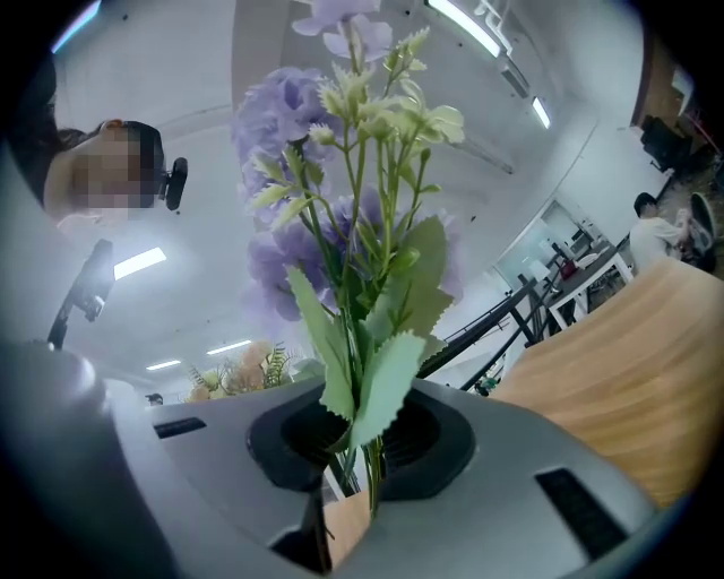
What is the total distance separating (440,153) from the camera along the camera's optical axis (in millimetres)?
2431

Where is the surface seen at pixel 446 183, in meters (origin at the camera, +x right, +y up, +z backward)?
(1.731, 2.150, -3.058)

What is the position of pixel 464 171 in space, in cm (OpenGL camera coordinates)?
(215.1, 245.8, -292.6)

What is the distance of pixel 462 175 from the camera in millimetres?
3014

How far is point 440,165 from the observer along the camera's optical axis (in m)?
2.663

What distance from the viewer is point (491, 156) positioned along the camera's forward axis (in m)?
2.705

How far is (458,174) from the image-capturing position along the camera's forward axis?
295.9cm

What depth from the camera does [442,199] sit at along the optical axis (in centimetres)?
339.5

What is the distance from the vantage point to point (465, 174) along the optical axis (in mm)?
3013

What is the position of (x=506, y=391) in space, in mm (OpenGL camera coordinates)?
(547, -404, -478)

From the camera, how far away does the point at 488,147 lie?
2493 millimetres

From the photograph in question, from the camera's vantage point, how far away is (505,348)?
922 mm
